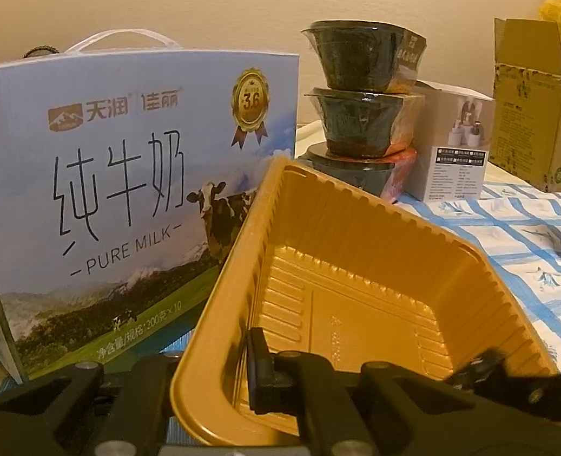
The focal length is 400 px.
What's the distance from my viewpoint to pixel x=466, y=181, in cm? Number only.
63.2
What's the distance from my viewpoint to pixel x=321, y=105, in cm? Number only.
51.7
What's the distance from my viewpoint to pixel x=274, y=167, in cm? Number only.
29.7
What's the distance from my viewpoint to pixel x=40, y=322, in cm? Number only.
17.8
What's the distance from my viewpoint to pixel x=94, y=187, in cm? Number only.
18.9
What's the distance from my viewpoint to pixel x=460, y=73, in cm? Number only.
118.6
